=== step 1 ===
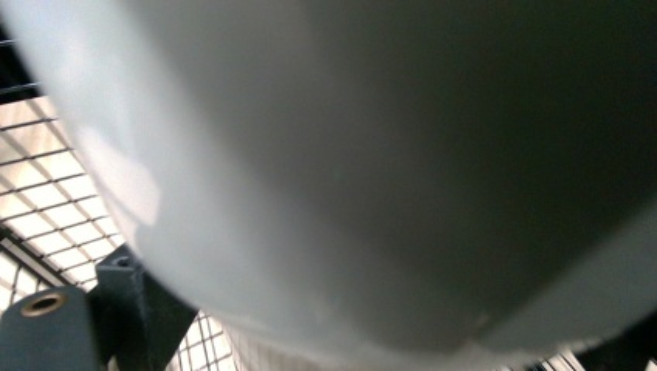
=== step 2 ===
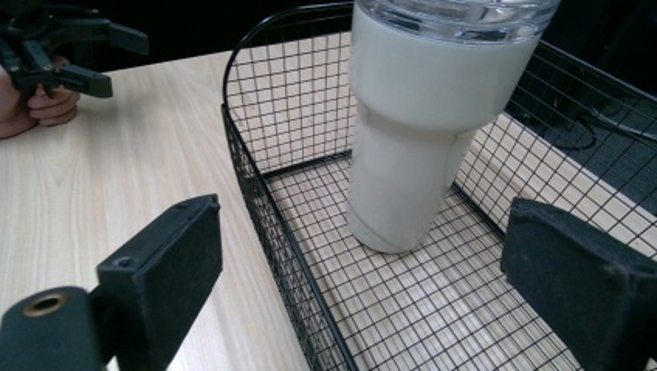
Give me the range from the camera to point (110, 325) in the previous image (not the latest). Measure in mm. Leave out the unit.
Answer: 63
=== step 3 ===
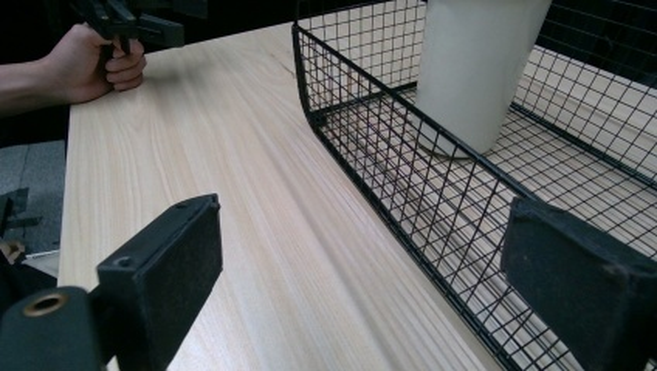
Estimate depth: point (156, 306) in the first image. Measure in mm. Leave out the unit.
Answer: 66
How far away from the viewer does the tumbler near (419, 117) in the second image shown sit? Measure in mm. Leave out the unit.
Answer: 175
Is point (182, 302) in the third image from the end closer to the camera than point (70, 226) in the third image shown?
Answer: yes
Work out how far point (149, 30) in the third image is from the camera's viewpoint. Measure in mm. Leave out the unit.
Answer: 339
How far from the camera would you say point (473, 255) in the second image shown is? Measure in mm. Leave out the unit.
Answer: 301
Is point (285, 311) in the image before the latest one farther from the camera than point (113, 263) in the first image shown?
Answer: yes
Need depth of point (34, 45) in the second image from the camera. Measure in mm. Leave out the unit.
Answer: 313
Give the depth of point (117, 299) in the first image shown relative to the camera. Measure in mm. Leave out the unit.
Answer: 62
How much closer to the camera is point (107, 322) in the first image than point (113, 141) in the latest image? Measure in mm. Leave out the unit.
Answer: 287
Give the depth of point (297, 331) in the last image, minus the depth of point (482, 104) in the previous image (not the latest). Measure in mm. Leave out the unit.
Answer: 30
